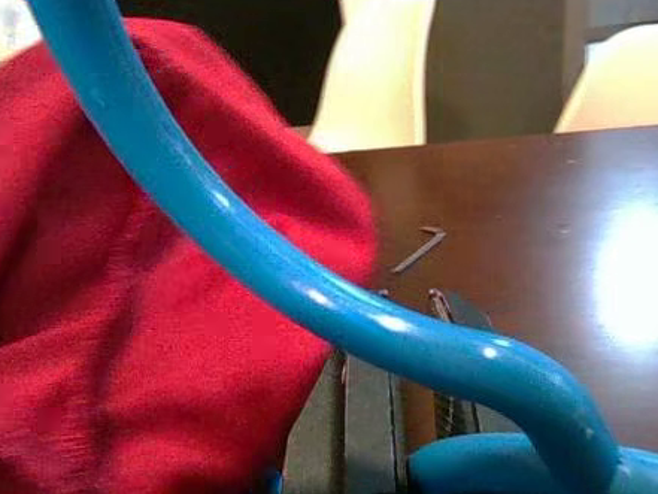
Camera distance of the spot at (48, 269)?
~0.105 m
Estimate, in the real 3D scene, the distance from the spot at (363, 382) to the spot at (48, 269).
~0.060 m
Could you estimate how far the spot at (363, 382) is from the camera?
~0.080 m
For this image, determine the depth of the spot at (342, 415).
~0.076 m
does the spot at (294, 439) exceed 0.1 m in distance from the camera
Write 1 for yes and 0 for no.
0
